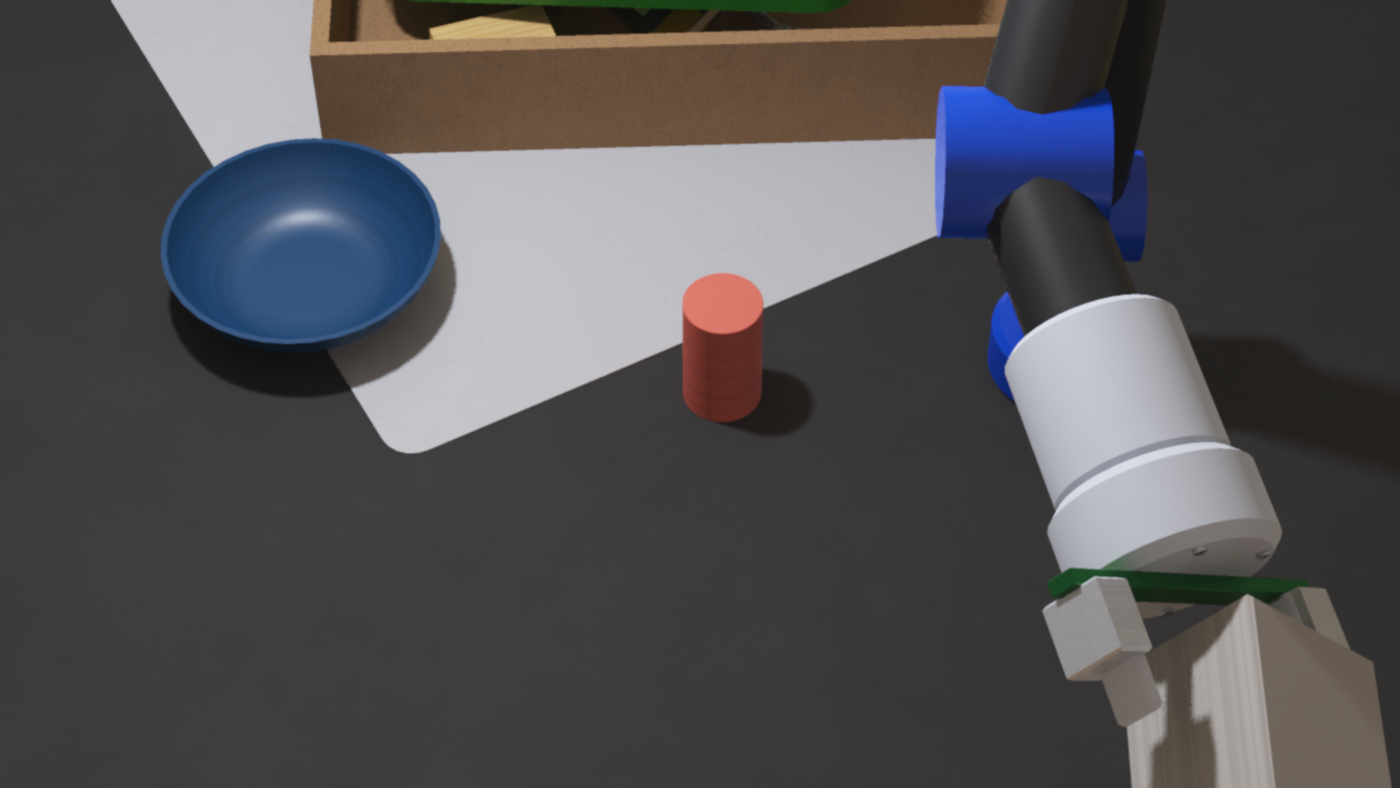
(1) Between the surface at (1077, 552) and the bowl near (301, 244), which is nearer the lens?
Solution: the surface at (1077, 552)
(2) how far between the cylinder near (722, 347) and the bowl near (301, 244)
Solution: roughly 26 cm
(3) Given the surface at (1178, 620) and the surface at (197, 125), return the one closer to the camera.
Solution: the surface at (1178, 620)
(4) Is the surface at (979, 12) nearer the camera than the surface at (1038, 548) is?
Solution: no
